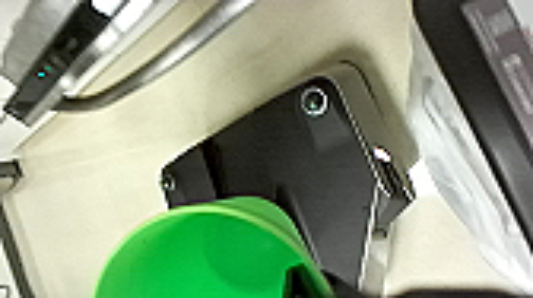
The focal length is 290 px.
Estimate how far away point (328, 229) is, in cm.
59.0
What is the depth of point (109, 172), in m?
1.520
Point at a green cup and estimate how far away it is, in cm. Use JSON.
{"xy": [217, 248], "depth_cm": 16.9}
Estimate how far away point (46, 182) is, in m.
1.854
